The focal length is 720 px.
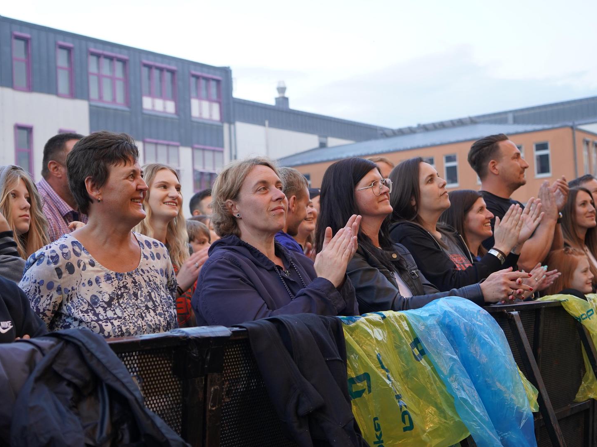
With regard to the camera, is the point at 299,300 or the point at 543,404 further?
the point at 543,404

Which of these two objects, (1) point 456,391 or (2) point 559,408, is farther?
(2) point 559,408

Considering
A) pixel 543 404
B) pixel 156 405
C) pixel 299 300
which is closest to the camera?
pixel 156 405

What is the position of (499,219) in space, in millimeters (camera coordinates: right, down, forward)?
(1412, -31, 5054)

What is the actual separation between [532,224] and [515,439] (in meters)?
1.84

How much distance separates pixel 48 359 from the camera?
74.8 inches

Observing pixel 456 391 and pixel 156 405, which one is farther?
pixel 456 391

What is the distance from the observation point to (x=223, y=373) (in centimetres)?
239

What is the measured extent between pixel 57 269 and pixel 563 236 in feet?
15.0

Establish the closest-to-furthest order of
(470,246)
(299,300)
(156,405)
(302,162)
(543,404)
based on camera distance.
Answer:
(156,405) < (299,300) < (543,404) < (470,246) < (302,162)

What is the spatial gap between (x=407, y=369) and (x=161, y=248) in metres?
1.28

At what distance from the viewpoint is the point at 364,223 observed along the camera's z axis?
4.32 meters

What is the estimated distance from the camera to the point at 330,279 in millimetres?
3131

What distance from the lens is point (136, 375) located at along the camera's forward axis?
2163 mm

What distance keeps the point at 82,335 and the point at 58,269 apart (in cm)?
101

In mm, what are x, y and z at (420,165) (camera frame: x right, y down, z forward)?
(862, -408, 5076)

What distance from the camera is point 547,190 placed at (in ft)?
17.5

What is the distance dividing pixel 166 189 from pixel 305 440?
3.14 metres

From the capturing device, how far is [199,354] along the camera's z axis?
7.57 feet

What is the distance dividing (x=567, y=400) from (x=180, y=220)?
289 cm

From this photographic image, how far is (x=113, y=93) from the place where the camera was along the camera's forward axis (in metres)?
29.7

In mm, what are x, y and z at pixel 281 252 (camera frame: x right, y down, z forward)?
(-87, 152, 3742)

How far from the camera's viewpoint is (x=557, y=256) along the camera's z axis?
5748 mm
